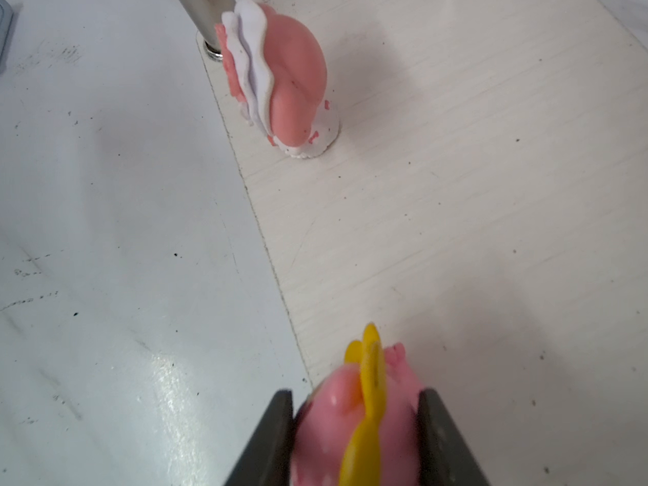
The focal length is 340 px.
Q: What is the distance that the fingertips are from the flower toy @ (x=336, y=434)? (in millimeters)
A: 21 millimeters
